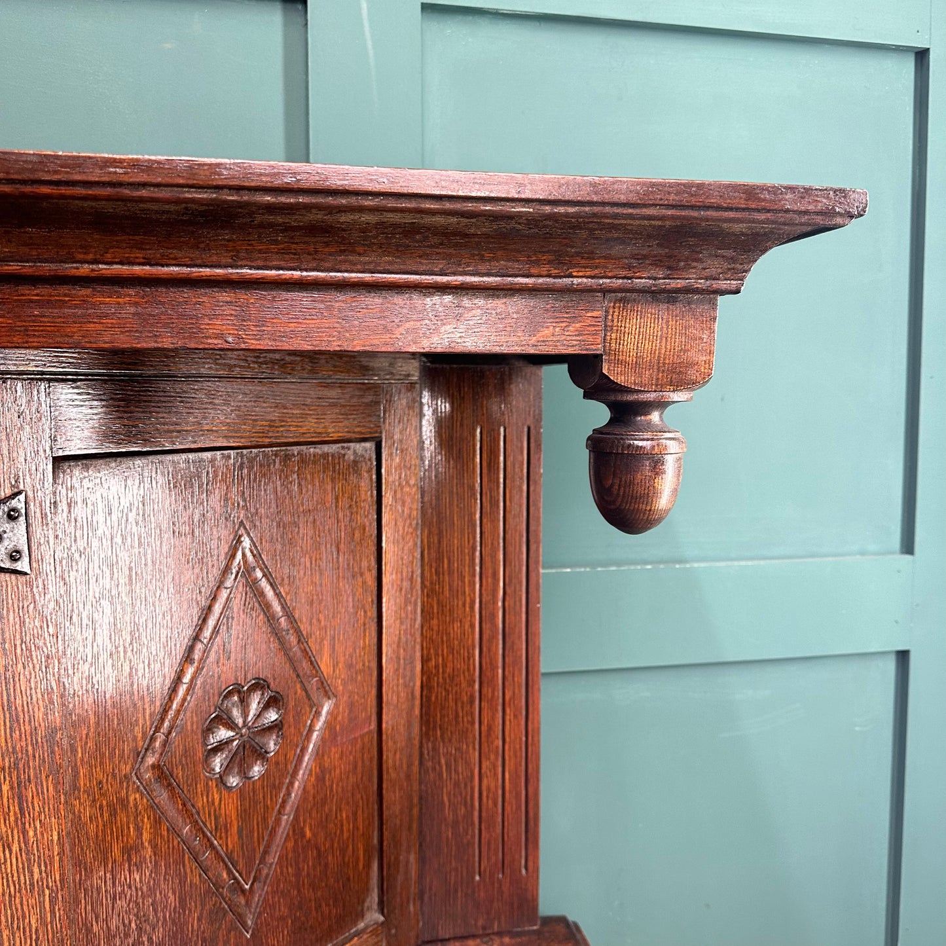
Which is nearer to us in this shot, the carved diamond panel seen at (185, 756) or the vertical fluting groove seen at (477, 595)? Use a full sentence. Of the carved diamond panel seen at (185, 756) and the vertical fluting groove seen at (477, 595), the shallower in depth is the carved diamond panel.
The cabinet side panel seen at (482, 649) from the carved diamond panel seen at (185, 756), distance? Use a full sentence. The carved diamond panel seen at (185, 756) lies at a distance from the cabinet side panel seen at (482, 649) of about 28.0 centimeters.
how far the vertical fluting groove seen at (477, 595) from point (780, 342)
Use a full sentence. The segment joining the vertical fluting groove seen at (477, 595) and point (780, 342) has a length of 35.9 centimeters.
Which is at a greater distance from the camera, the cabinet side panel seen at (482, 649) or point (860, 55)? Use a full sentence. Ranking the cabinet side panel seen at (482, 649) and point (860, 55) by depth, the farther comes out as point (860, 55).
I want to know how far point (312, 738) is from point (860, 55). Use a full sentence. Going straight from point (312, 738) to point (860, 55) covers 73.3 centimeters.
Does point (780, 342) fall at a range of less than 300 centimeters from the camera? yep
